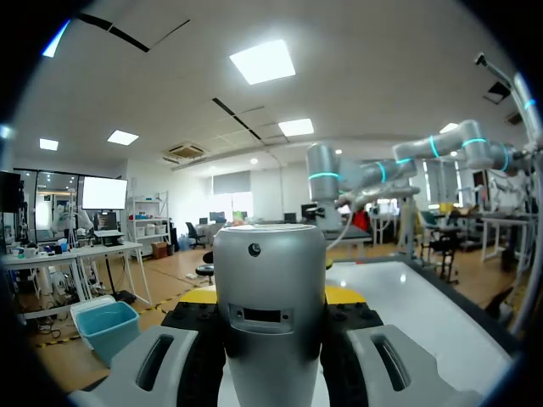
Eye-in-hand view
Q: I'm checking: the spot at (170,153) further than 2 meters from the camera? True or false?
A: true
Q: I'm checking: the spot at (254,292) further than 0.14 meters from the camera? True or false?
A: false
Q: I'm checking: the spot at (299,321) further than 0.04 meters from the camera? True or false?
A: true
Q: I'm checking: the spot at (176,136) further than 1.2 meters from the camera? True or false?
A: true
